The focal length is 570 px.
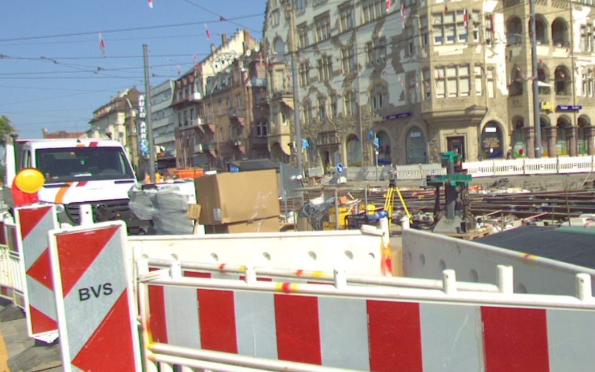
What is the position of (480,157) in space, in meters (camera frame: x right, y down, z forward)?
(13.13, -1.97, 39.63)

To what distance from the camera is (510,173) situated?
3509 centimetres

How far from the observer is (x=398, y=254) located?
8.80 m

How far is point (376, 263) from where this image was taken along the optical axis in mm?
8213

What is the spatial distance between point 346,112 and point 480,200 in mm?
31670

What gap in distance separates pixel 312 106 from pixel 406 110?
14308 millimetres

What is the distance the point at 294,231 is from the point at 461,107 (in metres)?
37.0

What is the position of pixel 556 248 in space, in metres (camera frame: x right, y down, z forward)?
(2.41, 0.57, 5.05)

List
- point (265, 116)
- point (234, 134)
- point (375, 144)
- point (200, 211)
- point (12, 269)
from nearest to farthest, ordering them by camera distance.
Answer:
point (200, 211), point (12, 269), point (375, 144), point (265, 116), point (234, 134)

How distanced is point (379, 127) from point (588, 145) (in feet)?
55.5

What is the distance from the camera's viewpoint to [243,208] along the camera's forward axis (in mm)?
5111

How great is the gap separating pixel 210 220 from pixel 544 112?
40.0 metres

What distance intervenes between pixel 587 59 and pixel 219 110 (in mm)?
47912

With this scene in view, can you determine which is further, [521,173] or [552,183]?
[521,173]

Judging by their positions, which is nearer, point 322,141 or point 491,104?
point 491,104

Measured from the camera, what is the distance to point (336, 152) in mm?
52388

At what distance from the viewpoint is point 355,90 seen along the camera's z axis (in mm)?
48899

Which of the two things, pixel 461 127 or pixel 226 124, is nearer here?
pixel 461 127

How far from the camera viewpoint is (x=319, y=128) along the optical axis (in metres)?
54.7

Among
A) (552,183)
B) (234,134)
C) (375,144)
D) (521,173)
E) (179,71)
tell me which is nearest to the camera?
(179,71)

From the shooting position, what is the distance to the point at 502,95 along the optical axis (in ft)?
134

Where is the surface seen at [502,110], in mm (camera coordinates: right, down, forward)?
(15256, -5498, 40928)

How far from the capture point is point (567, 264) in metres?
4.45
